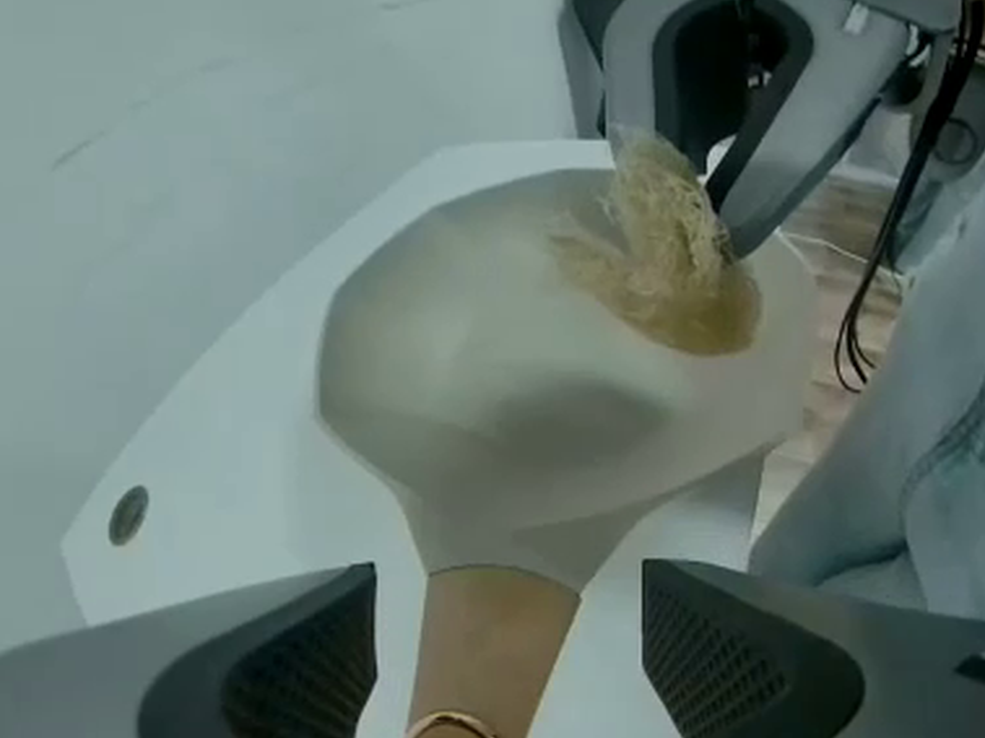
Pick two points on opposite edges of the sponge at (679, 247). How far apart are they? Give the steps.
True size ~ 3.5 cm
Endpoints: (625, 322), (711, 204)
Size in the image = sqrt((711 - 625)**2 + (322 - 204)**2) = 146 px
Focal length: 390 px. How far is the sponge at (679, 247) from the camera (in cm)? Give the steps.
Depth = focal length * true size / size in the image = 390 * 3.5 / 146 = 9.3 cm
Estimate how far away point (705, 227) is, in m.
0.08
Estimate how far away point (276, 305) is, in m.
0.50
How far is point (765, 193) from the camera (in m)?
0.09
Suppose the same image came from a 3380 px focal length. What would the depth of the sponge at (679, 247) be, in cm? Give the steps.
Depth = focal length * true size / size in the image = 3380 * 3.5 / 146 = 81.0 cm
